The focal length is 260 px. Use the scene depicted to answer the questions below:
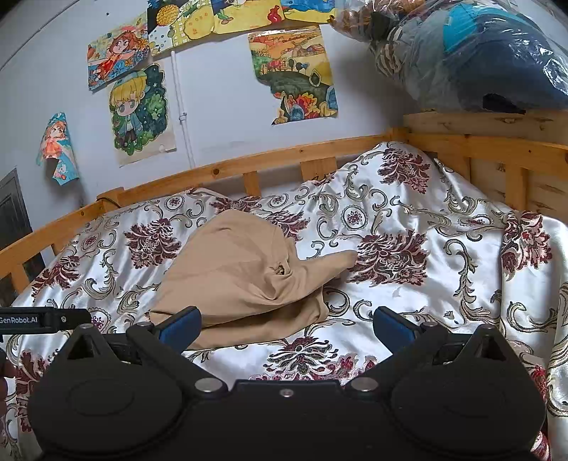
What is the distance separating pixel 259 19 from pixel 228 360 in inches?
40.65

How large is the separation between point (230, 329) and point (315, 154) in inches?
26.19

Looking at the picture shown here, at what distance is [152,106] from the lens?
0.797 m

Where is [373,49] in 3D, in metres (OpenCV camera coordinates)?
(0.269, -0.611, 0.634)

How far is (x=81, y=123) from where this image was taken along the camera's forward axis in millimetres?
778

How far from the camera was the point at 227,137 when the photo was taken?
34.13 inches

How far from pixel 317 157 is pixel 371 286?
56.7cm

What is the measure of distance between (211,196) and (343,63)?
2.197 feet

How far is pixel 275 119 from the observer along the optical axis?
85.3 centimetres

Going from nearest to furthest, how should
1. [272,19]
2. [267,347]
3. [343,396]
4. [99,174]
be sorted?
[343,396]
[267,347]
[272,19]
[99,174]

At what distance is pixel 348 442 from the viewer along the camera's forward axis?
3.9 cm

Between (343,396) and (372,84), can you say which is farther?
(372,84)

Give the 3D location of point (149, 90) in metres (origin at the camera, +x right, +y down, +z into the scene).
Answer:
(-0.513, -0.576, 0.773)

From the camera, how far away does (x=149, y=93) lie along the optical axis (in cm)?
77.8

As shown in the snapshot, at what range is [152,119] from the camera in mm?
815

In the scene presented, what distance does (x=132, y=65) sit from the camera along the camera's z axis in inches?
28.36

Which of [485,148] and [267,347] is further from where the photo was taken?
[485,148]

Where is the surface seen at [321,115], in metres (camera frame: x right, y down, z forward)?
(0.118, -0.451, 0.852)

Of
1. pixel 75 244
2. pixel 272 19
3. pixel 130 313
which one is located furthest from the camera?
pixel 272 19

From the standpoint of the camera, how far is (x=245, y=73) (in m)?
0.785

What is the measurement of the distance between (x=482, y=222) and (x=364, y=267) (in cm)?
24.8

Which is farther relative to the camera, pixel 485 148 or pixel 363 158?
pixel 363 158

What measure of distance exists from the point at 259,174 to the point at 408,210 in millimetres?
515
